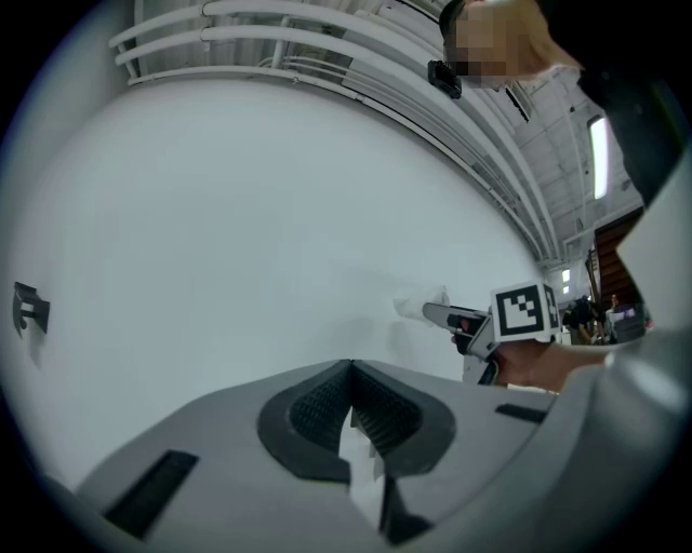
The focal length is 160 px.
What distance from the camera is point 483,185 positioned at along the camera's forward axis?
1.03 metres

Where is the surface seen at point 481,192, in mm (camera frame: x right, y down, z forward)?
(1110, -695, 1029)

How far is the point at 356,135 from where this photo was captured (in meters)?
0.59

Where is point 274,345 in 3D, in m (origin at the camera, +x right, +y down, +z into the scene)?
(-0.139, 0.131, 0.282)

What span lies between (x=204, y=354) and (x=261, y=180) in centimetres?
42.4

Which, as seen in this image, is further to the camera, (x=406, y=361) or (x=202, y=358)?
(x=406, y=361)

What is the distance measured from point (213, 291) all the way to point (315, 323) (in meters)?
0.21

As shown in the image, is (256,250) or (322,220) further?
(322,220)

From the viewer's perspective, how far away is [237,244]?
30.6 centimetres

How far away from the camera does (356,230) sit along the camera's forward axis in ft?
1.41

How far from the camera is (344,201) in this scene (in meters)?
0.45

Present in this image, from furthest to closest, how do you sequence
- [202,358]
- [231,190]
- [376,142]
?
[376,142], [231,190], [202,358]

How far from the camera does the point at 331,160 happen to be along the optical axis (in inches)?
18.95

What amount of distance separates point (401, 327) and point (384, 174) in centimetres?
55.6

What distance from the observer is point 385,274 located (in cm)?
42.3

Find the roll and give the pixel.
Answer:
[416,308]

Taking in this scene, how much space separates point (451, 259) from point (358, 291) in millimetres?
433

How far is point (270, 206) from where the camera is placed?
14.07 inches
